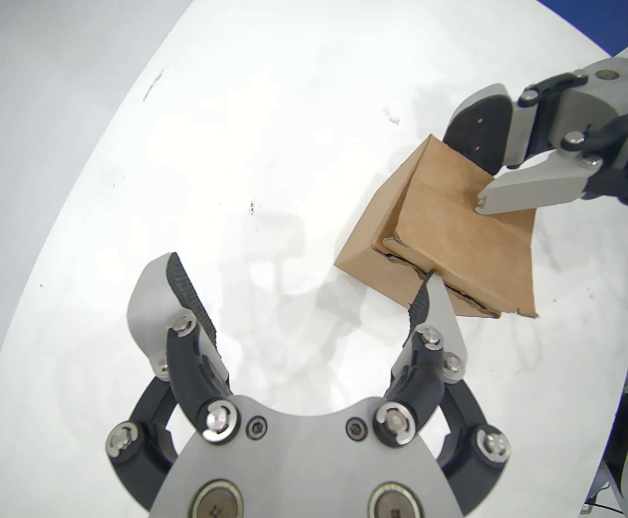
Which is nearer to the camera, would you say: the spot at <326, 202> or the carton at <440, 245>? the carton at <440, 245>
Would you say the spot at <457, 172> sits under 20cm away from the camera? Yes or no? yes
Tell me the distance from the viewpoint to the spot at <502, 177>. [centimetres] 11.1cm
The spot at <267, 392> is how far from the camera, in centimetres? 18.6cm
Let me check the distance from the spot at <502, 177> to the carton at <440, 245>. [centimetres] 4.6cm
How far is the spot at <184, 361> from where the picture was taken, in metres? 0.068m
